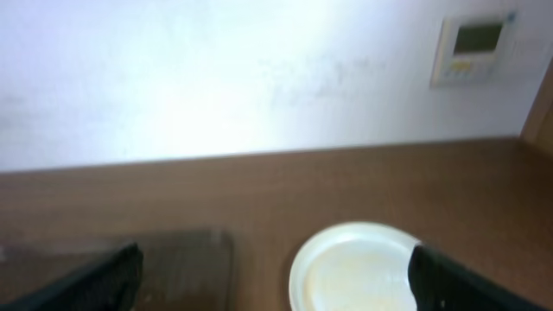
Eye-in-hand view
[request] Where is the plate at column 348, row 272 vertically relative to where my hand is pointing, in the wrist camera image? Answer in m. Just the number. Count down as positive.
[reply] 0.211
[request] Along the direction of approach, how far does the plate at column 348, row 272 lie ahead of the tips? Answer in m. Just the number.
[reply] 0.188
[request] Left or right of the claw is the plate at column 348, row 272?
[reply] right
